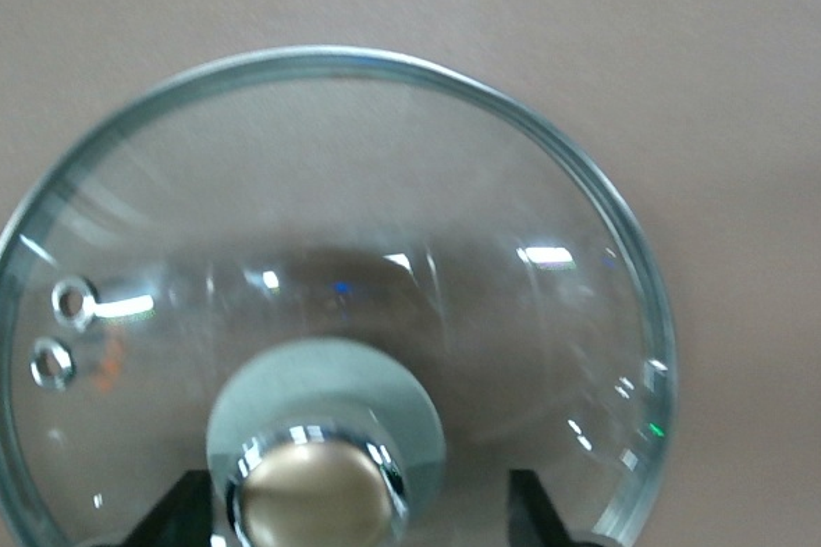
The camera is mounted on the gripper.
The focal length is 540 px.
Query: how far the tan knob at (319, 503) from gripper fingers
In inches, please.
Result: roughly 1.2 in
